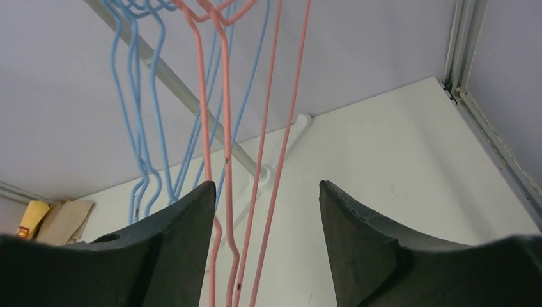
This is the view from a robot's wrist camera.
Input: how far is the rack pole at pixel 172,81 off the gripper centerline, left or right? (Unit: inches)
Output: left 5.2 inches
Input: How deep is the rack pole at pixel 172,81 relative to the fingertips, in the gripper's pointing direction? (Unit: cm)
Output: about 23.5 centimetres
